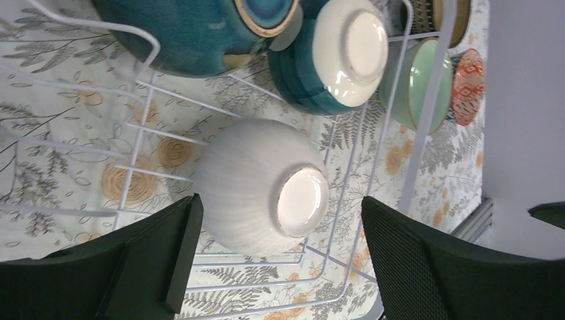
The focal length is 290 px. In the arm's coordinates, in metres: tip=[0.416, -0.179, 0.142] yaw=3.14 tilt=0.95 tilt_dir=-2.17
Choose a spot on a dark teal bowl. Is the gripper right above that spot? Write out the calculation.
Dark teal bowl: at (212, 33)
Spot straight below the gripper: (226, 181)
Offset right in the picture ≈ -0.025 m
Offset up in the picture ≈ 0.083 m
Picture right, in the arm's axes = (cos(yaw), sin(yaw)) = (cos(3.14), sin(3.14)) = (-1.000, 0.002)
Picture up, in the arm's axes = (-sin(yaw), cos(yaw)) = (-0.002, -1.000)
Move = offset right × picture right + offset up × picture up = -0.025 × (-1.000, 0.002) + 0.083 × (-0.002, -1.000) = (0.025, -0.083) m
Goal = tip + move = (0.416, -0.179) + (0.025, -0.083) = (0.441, -0.262) m
Distance to move = √(0.025² + (-0.083)²) = 0.087 m
Lined up (within 0.02 m)? 0.087 ≥ 0.02, so no
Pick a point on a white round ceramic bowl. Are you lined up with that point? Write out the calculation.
White round ceramic bowl: at (262, 187)
Spot straight below the gripper: (226, 181)
Offset right in the picture ≈ 0.018 m
Offset up in the picture ≈ -0.003 m
Picture right, in the arm's axes = (cos(yaw), sin(yaw)) = (cos(3.14), sin(3.14)) = (-1.000, 0.002)
Picture up, in the arm's axes = (-sin(yaw), cos(yaw)) = (-0.002, -1.000)
Move = offset right × picture right + offset up × picture up = 0.018 × (-1.000, 0.002) + (-0.003) × (-0.002, -1.000) = (-0.018, 0.003) m
Goal = tip + move = (0.416, -0.179) + (-0.018, 0.003) = (0.398, -0.176) m
Distance to move = √((-0.018)² + 0.003²) = 0.018 m
Lined up (within 0.02 m)? 0.018 < 0.02, so yes
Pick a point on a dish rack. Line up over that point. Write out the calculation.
Dish rack: at (96, 213)
Spot straight below the gripper: (226, 181)
Offset right in the picture ≈ -0.071 m
Offset up in the picture ≈ -0.026 m
Picture right, in the arm's axes = (cos(yaw), sin(yaw)) = (cos(3.14), sin(3.14)) = (-1.000, 0.002)
Picture up, in the arm's axes = (-sin(yaw), cos(yaw)) = (-0.002, -1.000)
Move = offset right × picture right + offset up × picture up = -0.071 × (-1.000, 0.002) + (-0.026) × (-0.002, -1.000) = (0.071, 0.026) m
Goal = tip + move = (0.416, -0.179) + (0.071, 0.026) = (0.487, -0.153) m
Distance to move = √(0.071² + 0.026²) = 0.076 m
Lined up to begin with (within 0.02 m)? 0.076 ≥ 0.02, so no
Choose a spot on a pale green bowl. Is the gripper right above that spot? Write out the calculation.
Pale green bowl: at (420, 53)
Spot straight below the gripper: (226, 181)
Offset right in the picture ≈ 0.264 m
Offset up in the picture ≈ 0.125 m
Picture right, in the arm's axes = (cos(yaw), sin(yaw)) = (cos(3.14), sin(3.14)) = (-1.000, 0.002)
Picture up, in the arm's axes = (-sin(yaw), cos(yaw)) = (-0.002, -1.000)
Move = offset right × picture right + offset up × picture up = 0.264 × (-1.000, 0.002) + 0.125 × (-0.002, -1.000) = (-0.264, -0.124) m
Goal = tip + move = (0.416, -0.179) + (-0.264, -0.124) = (0.152, -0.303) m
Distance to move = √((-0.264)² + (-0.124)²) = 0.292 m
Lined up (within 0.02 m)? 0.292 ≥ 0.02, so no
